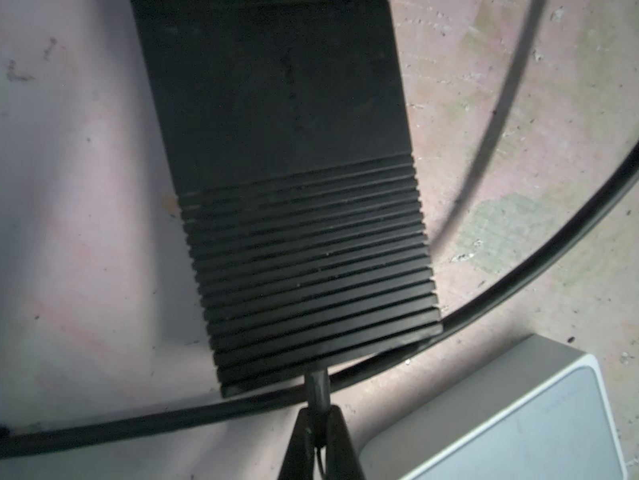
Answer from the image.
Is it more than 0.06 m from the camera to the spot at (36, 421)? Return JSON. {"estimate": true}
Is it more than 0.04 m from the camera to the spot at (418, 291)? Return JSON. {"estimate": true}
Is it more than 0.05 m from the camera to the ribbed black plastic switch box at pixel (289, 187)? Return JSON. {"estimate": true}
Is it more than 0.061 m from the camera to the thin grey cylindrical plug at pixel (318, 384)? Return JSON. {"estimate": true}
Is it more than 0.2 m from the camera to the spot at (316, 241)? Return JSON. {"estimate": false}
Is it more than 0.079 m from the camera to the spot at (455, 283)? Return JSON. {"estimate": true}
